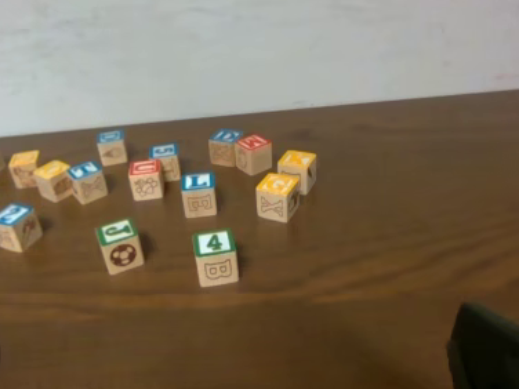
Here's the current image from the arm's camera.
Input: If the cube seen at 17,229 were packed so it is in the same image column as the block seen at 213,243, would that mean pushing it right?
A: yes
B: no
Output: A
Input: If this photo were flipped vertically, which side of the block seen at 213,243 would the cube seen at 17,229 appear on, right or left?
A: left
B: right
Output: A
